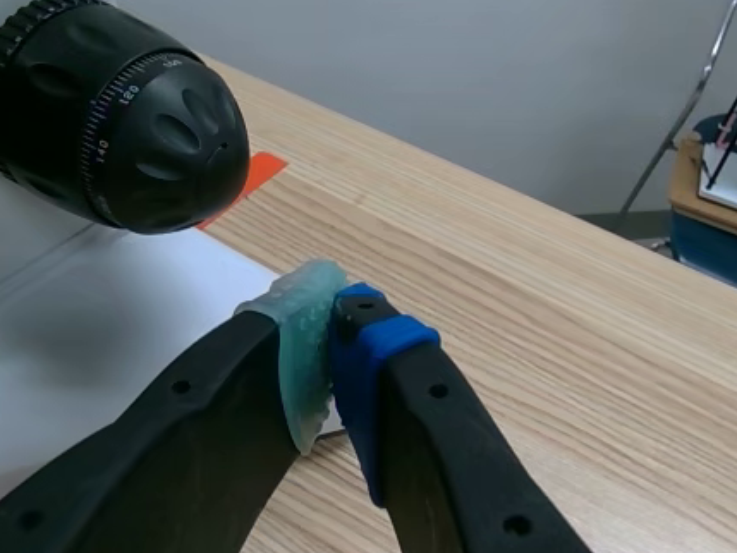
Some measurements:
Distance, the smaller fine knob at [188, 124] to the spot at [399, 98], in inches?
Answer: About 43.9in apart.
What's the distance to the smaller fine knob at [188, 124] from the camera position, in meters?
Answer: The depth is 0.164m.
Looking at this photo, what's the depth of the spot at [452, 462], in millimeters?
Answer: About 74mm from the camera.
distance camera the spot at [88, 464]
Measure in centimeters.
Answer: That's 7.3cm.
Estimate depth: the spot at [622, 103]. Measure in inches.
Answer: That's 47.4in.
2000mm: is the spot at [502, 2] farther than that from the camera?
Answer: No.
